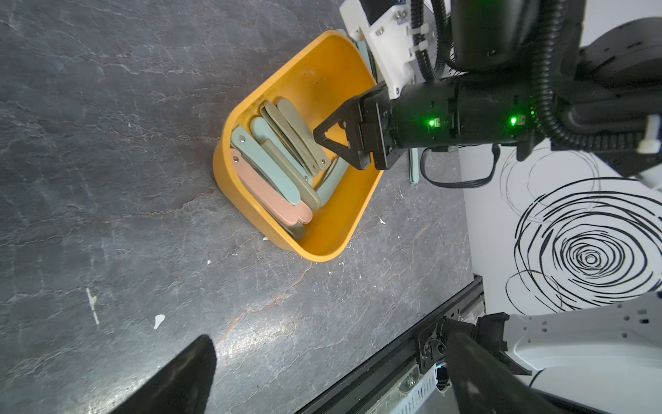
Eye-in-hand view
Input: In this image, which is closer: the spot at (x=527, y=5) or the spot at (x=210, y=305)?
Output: the spot at (x=527, y=5)
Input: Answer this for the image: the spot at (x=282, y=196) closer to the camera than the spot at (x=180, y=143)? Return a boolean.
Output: false
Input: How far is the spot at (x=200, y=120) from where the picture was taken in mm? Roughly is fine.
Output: 239 millimetres
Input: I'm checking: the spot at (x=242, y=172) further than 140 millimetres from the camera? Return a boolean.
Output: true
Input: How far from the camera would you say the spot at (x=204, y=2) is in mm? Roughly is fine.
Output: 252 millimetres
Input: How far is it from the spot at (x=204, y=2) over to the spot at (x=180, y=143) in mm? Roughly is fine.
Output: 146 millimetres
